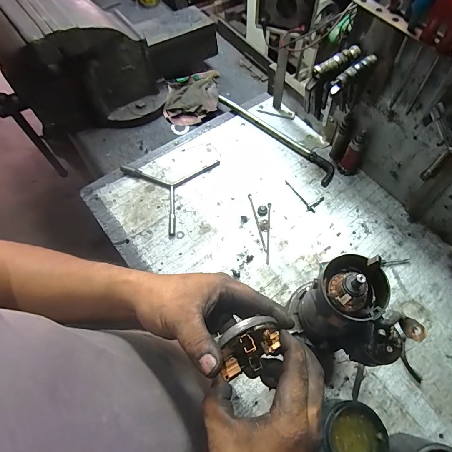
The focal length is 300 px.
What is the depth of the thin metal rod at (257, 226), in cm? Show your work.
Opposite edges: (249, 194), (266, 253)
True size ≈ 13.9 cm
Size in the image = √((266 − 249)² + (253 − 194)²) = 61 px
Distance from the camera = focal length × true size / size in the image = 300 × 13.9 / 61 = 68.4 cm
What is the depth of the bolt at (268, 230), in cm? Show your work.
Opposite edges: (269, 202), (267, 264)
True size ≈ 13.7 cm
Size in the image = √((269 − 267)² + (264 − 202)²) = 62 px
Distance from the camera = focal length × true size / size in the image = 300 × 13.7 / 62 = 66.3 cm
